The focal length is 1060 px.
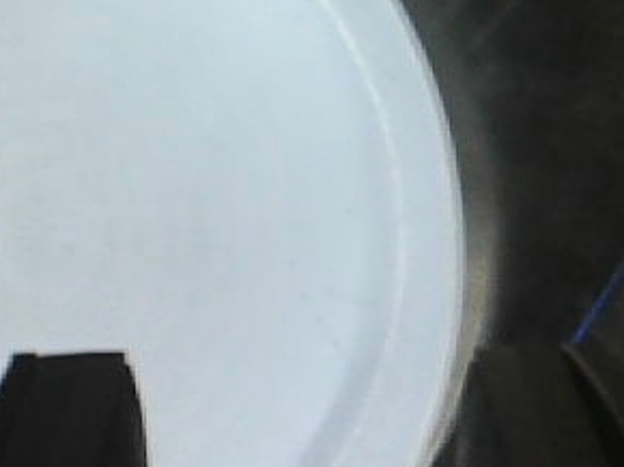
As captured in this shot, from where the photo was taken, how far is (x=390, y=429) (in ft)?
0.648

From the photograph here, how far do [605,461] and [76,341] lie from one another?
0.483 ft

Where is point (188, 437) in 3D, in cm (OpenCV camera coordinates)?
(-2.5, 4.0, 21.4)

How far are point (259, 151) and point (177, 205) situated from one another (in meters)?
0.021

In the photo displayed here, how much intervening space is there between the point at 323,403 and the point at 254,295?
0.080 feet

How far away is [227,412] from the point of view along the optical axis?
21.2cm

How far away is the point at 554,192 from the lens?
0.197 m

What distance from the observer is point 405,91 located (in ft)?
0.645

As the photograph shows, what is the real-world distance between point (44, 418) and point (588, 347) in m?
0.123

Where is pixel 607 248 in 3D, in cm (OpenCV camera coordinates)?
(5.3, 0.3, 19.4)

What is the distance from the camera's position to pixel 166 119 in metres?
0.210

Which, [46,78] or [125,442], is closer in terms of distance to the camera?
[125,442]

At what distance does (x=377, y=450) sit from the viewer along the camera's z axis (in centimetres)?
19.8

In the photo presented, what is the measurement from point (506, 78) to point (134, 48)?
0.073m

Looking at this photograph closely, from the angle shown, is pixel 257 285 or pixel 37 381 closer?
pixel 37 381

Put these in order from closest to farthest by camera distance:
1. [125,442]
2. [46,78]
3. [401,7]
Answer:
[125,442], [401,7], [46,78]

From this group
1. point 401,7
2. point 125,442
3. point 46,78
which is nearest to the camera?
point 125,442

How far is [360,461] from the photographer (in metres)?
0.200

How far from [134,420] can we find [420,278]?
0.326ft

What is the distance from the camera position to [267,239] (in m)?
0.209

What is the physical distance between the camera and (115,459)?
0.097m

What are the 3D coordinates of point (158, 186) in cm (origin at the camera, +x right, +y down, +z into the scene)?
(-3.1, -0.9, 21.2)

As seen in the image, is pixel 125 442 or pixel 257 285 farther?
pixel 257 285
